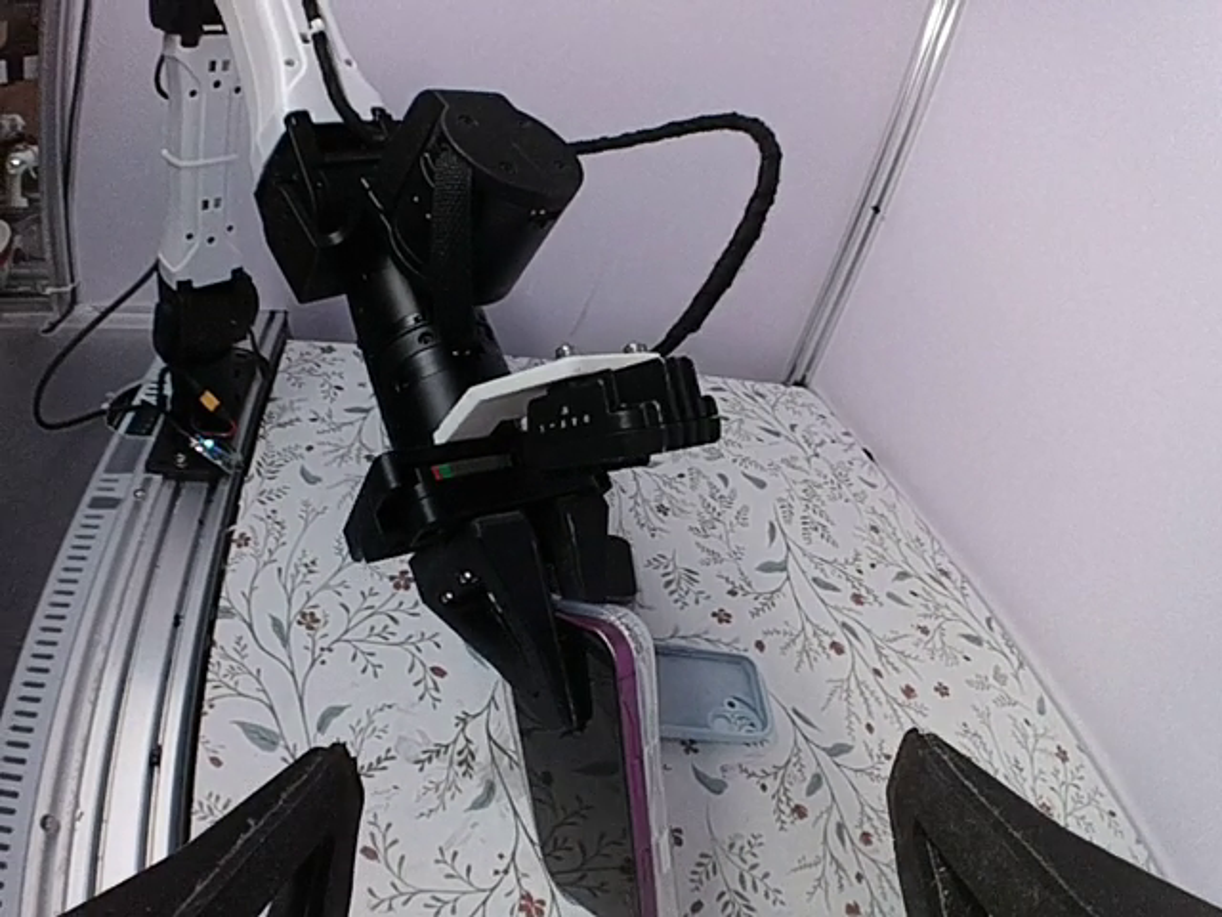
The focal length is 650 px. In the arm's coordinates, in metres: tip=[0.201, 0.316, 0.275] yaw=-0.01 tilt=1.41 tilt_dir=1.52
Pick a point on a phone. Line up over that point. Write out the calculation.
Phone: pixel (596, 774)
Spot straight below the gripper: below the picture
Gap right in the picture ≈ 0.020 m
Gap up in the picture ≈ 0.062 m
Picture right, in the arm's axes = (cos(yaw), sin(yaw)) = (cos(-0.01), sin(-0.01)) = (1.000, -0.010)
Picture up, in the arm's axes = (-sin(yaw), cos(yaw)) = (0.010, 1.000)
Move = gap right × picture right + gap up × picture up = 0.020 × (1.000, -0.010) + 0.062 × (0.010, 1.000) = (0.021, 0.062) m
New position = tip + move = (0.201, 0.316) + (0.021, 0.062) = (0.222, 0.378) m
Distance to move = √(0.021² + 0.062²) = 0.065 m
Lined up to begin with (within 0.02 m)? 0.065 ≥ 0.02, so no
